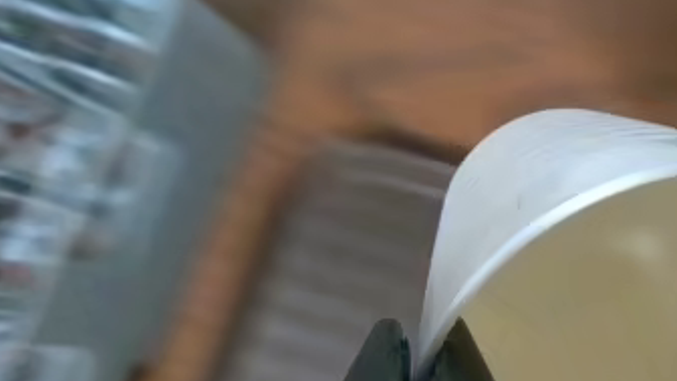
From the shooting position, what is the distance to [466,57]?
33.7 centimetres

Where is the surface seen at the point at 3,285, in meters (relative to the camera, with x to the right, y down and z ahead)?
(-0.175, 0.049, 0.370)

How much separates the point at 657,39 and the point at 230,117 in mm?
221

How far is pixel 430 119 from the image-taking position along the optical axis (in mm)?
335

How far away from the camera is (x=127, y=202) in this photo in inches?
11.69

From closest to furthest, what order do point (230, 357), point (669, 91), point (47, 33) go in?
point (669, 91)
point (230, 357)
point (47, 33)

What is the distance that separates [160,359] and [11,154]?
0.480 ft

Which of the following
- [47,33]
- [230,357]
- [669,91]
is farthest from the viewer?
[47,33]

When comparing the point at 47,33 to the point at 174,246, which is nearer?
the point at 174,246

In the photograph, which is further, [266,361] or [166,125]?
[266,361]

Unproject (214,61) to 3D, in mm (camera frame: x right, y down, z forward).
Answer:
(-59, -63, 320)

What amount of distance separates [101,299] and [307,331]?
0.094 m

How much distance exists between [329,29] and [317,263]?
13.0 cm

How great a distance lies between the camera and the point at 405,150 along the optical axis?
0.335 meters

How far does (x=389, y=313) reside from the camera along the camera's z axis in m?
0.319

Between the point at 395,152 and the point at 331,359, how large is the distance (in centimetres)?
10.6

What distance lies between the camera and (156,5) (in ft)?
0.920

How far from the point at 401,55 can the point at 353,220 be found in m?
0.093

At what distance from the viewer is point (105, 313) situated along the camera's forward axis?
1.001ft

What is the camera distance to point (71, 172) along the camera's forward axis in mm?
271

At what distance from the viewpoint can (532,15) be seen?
0.331 m

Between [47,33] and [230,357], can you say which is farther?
[47,33]

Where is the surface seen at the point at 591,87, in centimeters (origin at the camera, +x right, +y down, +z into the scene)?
(12.7, -5.1, 31.3)
